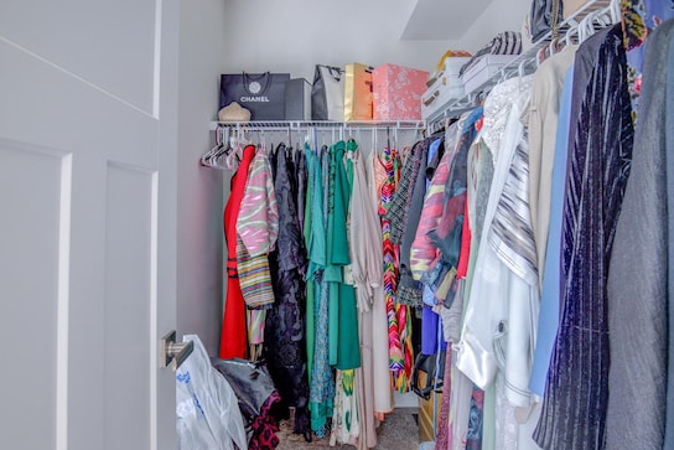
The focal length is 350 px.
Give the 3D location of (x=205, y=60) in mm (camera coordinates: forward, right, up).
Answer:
(1779, -691, 858)

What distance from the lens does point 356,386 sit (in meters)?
1.76

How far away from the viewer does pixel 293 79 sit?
6.35 feet

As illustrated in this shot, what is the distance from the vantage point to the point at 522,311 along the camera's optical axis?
753 millimetres

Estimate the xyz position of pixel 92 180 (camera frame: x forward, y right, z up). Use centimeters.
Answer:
(51, -38, 7)

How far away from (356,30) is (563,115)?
72.7 inches

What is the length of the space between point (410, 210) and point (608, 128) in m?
0.79

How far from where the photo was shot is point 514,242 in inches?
29.9

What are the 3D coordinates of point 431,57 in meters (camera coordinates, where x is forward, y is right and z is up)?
(2.21, 0.58, 1.04)

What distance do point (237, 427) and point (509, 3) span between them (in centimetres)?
208

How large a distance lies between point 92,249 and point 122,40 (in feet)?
1.25

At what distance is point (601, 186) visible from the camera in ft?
1.89

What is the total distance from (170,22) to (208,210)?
1170 mm

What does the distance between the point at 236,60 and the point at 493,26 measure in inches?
57.4

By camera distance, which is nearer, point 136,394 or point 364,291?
point 136,394

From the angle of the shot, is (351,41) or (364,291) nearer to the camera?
(364,291)

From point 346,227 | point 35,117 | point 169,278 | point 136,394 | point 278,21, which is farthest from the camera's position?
point 278,21

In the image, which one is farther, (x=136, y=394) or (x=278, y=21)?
(x=278, y=21)

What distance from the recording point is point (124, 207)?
0.62 metres

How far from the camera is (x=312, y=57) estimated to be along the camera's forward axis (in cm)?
218

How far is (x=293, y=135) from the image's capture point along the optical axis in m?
2.07

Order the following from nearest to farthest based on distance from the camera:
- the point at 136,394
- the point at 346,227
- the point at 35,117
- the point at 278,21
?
1. the point at 35,117
2. the point at 136,394
3. the point at 346,227
4. the point at 278,21

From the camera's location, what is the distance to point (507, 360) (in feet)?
2.40
